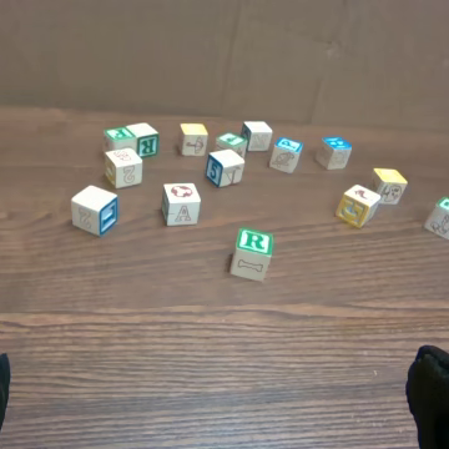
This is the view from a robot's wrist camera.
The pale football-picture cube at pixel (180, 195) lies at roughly 38 cm from the camera.
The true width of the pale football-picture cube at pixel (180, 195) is 4 cm.
